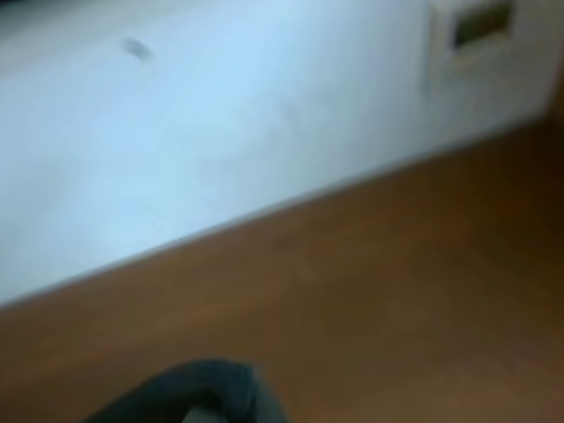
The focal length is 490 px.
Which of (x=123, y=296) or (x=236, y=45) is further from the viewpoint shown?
(x=123, y=296)

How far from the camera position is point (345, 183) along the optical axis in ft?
2.572

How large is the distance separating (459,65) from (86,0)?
47.6 centimetres

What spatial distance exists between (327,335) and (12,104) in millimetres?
469

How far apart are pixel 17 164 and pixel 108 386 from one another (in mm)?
315

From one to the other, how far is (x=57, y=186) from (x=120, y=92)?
0.162 m

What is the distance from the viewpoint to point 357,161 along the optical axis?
75.3 cm

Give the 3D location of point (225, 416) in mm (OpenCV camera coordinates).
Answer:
(-9, 33, 76)

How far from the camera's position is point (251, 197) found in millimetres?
736

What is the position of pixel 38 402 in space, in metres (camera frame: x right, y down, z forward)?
(-0.337, 0.264, 0.631)

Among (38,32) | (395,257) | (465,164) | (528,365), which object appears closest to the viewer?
(38,32)

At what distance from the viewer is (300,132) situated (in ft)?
2.210

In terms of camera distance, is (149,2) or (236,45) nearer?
(149,2)

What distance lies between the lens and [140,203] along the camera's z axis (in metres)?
0.671

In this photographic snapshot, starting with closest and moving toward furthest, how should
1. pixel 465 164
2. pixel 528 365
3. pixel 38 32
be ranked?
1. pixel 38 32
2. pixel 528 365
3. pixel 465 164

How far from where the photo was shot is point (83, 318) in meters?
0.701

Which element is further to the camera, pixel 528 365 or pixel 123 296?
pixel 123 296

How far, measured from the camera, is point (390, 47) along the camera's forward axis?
2.022 ft

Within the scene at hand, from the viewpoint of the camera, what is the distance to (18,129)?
527mm

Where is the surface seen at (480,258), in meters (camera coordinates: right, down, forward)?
(0.265, 0.064, 0.681)

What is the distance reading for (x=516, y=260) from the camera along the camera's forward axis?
673 mm

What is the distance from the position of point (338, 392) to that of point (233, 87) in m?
0.389

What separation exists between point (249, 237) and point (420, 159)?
0.979 ft
